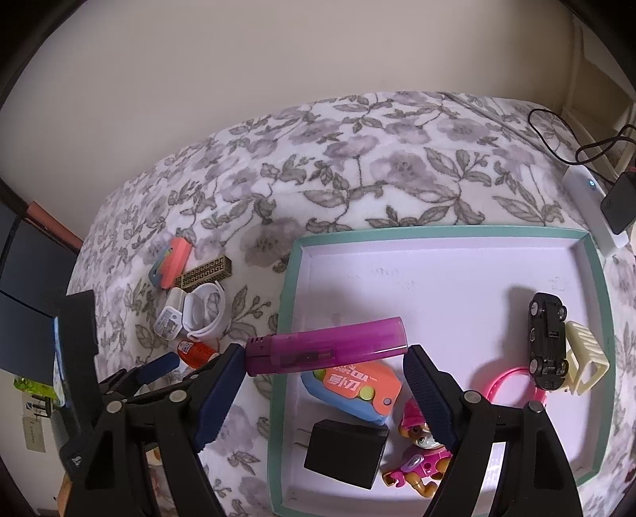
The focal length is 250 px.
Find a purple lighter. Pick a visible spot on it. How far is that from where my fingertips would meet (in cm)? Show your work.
Where the fingertips would meet: pixel (324, 347), depth: about 12.9 cm
Purple lighter: pixel (382, 338), depth: about 11.0 cm
Ahead = object depth - fingertip depth = 11.0 - 12.9 = -1.9 cm
Right of the fingertips: about 2.7 cm
Down from the fingertips: about -0.9 cm
Straight-line distance = sqrt(ahead^2 + right^2 + down^2) = sqrt((-1.9)^2 + 2.7^2 + (-0.9)^2) = 3.4 cm
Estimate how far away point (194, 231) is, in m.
0.29
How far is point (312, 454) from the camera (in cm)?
13.7
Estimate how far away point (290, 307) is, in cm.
19.1
